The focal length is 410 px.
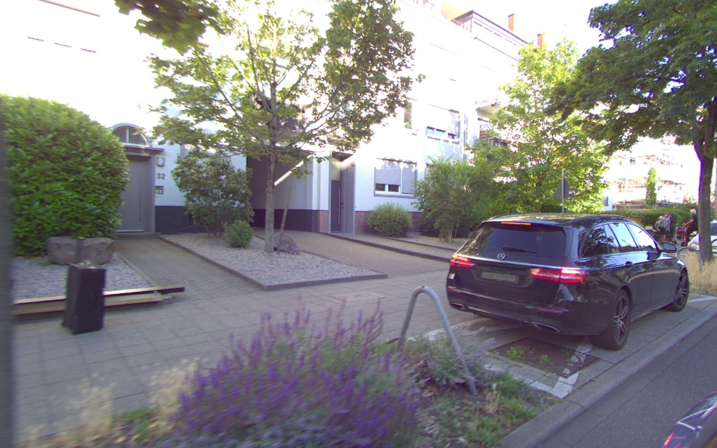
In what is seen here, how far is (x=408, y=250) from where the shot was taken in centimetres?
1280

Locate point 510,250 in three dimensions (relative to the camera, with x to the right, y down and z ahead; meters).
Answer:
(1.67, 0.28, 4.49)

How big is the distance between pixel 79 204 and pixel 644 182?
1729 inches

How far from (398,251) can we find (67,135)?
8870 millimetres

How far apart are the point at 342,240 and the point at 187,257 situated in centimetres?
592

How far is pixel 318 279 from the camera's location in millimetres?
7762

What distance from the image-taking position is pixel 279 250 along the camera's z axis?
10.2 m

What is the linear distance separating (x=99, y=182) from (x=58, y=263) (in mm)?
2129

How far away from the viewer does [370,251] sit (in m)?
12.3

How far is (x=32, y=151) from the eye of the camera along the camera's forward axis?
8127mm

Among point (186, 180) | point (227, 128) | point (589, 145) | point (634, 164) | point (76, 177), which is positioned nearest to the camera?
point (76, 177)

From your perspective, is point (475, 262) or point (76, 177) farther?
point (76, 177)

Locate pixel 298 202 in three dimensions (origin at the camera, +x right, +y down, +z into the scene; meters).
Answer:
(-2.55, -0.89, 17.46)

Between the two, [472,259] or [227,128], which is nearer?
[472,259]

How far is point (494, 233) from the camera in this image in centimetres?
483

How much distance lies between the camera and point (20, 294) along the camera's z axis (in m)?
5.74

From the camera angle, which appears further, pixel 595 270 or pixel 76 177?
pixel 76 177

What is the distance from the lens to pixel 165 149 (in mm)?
12905

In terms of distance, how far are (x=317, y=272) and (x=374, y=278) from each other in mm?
1171

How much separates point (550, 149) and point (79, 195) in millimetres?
17502

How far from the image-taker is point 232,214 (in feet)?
39.7

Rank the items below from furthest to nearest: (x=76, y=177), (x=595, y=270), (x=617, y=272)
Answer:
(x=76, y=177) > (x=617, y=272) > (x=595, y=270)

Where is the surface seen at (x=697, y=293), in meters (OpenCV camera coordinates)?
(6.47, 1.27, 7.78)
